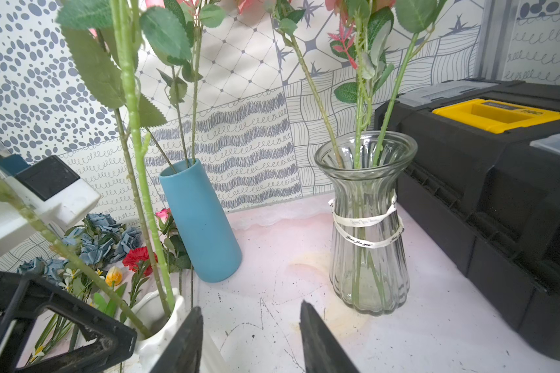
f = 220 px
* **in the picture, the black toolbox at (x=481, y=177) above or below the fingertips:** above
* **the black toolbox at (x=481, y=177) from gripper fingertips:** 29.7 cm
